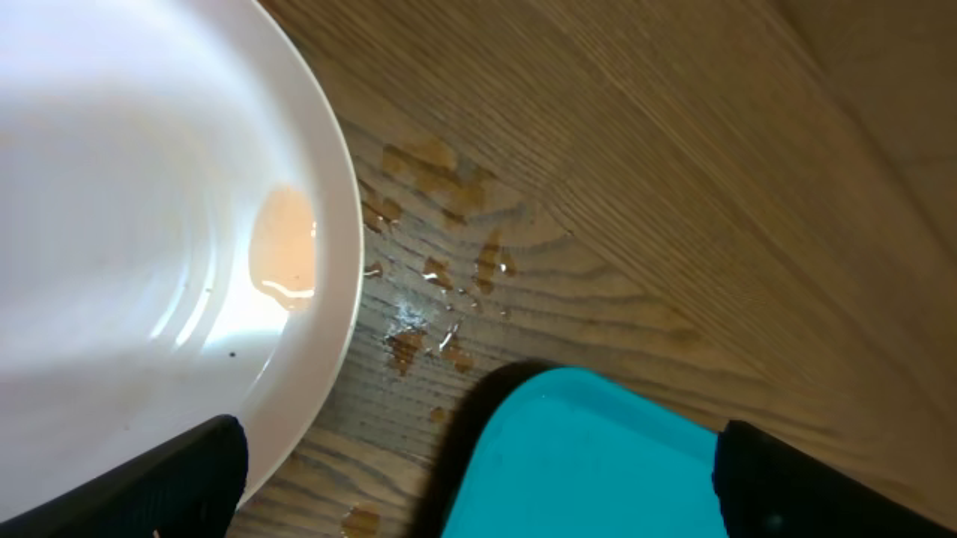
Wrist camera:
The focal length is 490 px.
aligned with the pale orange puddle @ [284, 245] within 30 mm? Yes or no?
no
lateral delta fingertips to the top plate @ [121, 256]
[mm]
Something like 107 mm to the left.
If the gripper moves 100 mm in the direction it points, is it still short of the top plate @ [121, 256], or not? Yes or no?
no
In this picture, how far from the camera is the pale orange puddle @ [284, 245]? [mm]
163 mm or so.
Looking at the wrist feed, should the fingers be moved up or down to point at the top plate @ [121, 256]?
Nudge it up.
